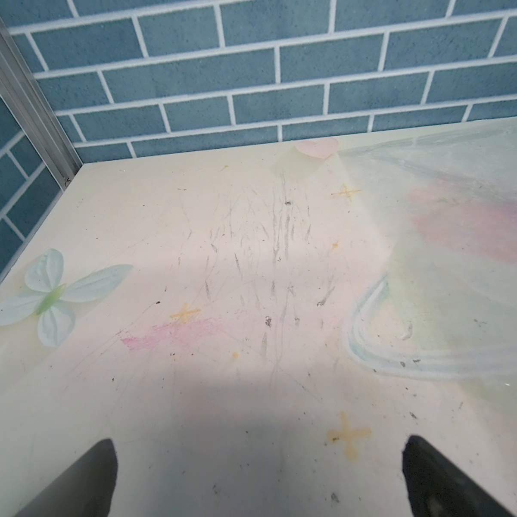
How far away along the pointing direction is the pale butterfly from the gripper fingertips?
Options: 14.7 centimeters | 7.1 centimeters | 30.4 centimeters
14.7 centimeters
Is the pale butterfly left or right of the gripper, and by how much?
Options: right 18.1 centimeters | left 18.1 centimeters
left 18.1 centimeters
